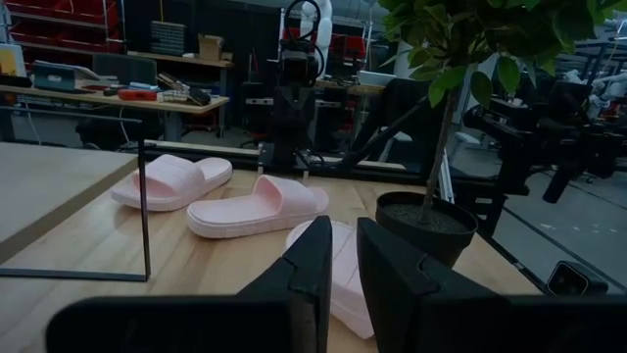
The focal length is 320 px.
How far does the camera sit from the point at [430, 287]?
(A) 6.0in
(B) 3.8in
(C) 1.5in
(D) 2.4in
(D) 2.4in

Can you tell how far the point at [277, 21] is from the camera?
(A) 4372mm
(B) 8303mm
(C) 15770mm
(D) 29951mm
(A) 4372mm

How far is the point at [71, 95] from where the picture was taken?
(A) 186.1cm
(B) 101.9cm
(A) 186.1cm

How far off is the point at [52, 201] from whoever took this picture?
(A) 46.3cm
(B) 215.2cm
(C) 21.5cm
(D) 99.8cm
(C) 21.5cm

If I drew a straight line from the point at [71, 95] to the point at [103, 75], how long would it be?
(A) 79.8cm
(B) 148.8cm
(A) 79.8cm

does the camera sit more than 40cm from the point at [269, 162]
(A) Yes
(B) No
(A) Yes

